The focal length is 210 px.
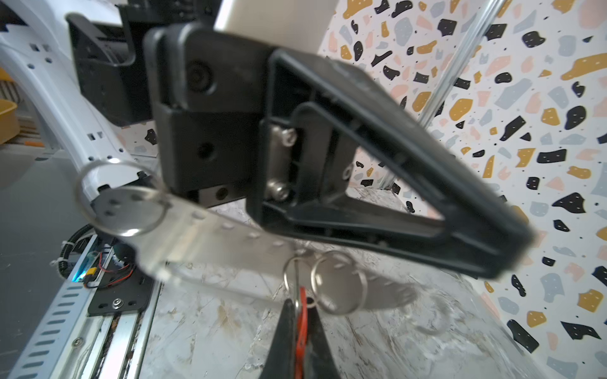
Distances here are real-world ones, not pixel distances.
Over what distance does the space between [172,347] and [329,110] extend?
0.383 m

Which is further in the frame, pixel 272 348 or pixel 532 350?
pixel 532 350

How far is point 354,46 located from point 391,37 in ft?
0.354

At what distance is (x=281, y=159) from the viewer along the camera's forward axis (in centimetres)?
7.9

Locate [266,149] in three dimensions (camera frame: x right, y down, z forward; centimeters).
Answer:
(-1.1, -1.3, 7.6)

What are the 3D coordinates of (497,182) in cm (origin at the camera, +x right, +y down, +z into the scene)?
(51.3, -1.3, 54.8)

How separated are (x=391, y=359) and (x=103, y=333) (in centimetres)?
44.5

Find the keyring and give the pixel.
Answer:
(197, 230)

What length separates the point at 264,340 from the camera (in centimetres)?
33.8

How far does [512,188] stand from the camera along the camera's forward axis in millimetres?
519

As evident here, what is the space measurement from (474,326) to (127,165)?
2.381 ft

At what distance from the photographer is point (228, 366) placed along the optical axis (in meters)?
0.302

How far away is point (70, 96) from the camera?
0.261 m

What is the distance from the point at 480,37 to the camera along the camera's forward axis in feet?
1.969

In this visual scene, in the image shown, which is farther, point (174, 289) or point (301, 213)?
point (174, 289)

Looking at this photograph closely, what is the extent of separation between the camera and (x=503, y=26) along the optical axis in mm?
557

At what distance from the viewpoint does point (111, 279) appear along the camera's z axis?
0.335 m
